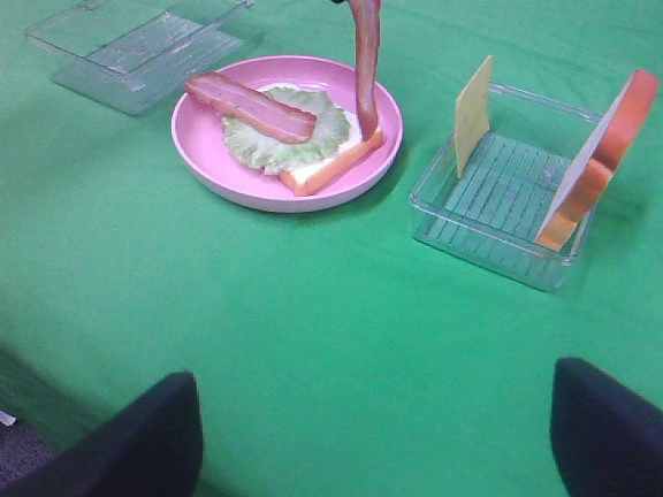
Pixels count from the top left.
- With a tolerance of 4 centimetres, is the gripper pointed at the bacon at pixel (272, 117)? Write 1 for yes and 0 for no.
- 0
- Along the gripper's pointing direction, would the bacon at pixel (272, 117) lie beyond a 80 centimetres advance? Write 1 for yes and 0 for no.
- 0
